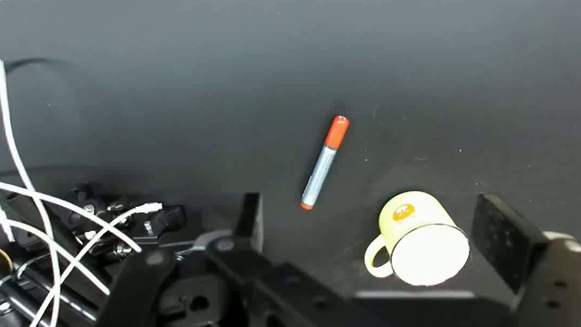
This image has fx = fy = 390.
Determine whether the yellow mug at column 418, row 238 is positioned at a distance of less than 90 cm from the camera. Yes
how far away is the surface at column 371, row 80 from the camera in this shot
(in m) Its depth is about 0.457 m.
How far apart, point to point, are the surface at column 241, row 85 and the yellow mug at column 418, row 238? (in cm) Roughly 27.0 cm in a straight line.
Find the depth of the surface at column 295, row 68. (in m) About 0.447 m from the camera.
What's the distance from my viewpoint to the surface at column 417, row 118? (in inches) The depth is 18.9 in.
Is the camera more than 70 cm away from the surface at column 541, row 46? No
